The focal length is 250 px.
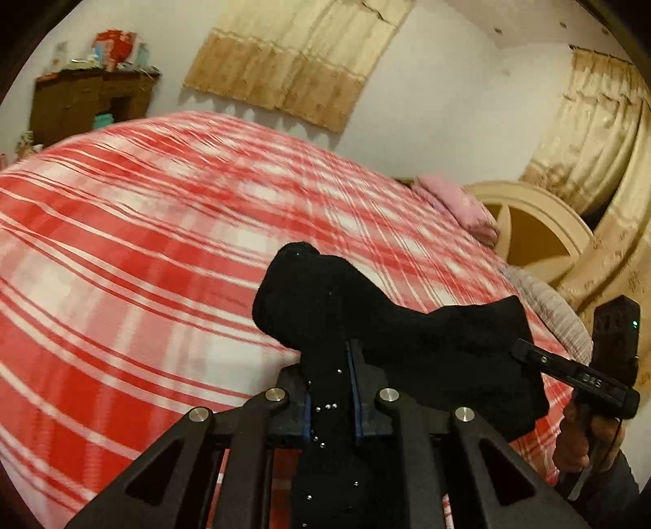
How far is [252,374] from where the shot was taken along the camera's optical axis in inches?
6.23

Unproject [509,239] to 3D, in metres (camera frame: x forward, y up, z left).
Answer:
(1.250, 0.258, -1.123)

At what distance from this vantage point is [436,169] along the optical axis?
6.988ft

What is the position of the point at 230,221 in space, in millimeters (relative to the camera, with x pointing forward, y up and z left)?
(301, 76, 126)

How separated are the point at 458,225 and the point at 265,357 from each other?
1311mm

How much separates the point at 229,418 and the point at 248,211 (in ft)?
1.037

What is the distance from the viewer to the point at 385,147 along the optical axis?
208.2 centimetres

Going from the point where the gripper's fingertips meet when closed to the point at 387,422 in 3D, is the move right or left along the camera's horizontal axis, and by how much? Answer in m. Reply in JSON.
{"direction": "right", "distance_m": 0.019}

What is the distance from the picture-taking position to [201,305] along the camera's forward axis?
0.602ft

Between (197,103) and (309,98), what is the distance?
1.029m

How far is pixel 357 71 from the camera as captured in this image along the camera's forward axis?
1587mm

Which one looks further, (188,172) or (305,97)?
(305,97)

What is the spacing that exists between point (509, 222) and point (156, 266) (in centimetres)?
173.2

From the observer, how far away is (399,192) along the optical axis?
1174mm

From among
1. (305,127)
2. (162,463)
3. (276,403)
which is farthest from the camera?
(305,127)

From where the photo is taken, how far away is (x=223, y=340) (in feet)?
0.554

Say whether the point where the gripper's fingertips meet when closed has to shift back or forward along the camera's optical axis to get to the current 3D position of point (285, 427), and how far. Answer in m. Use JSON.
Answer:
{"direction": "back", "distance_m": 0.063}

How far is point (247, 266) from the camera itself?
0.824 feet

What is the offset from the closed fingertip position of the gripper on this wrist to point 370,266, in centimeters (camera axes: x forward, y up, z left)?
(24.7, 5.6, -6.5)

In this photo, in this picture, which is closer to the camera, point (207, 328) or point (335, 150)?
point (207, 328)

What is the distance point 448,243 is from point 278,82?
6.079ft

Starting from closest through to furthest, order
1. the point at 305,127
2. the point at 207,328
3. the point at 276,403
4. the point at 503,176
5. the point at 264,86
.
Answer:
the point at 276,403
the point at 207,328
the point at 503,176
the point at 264,86
the point at 305,127

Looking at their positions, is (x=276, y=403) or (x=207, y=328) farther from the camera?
(x=207, y=328)

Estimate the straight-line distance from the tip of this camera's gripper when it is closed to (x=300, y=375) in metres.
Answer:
0.037

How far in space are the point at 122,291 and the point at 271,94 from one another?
84.18 inches

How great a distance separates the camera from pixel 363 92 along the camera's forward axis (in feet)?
5.735

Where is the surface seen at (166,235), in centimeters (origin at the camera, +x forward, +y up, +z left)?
(22.5, 4.8, 17.2)
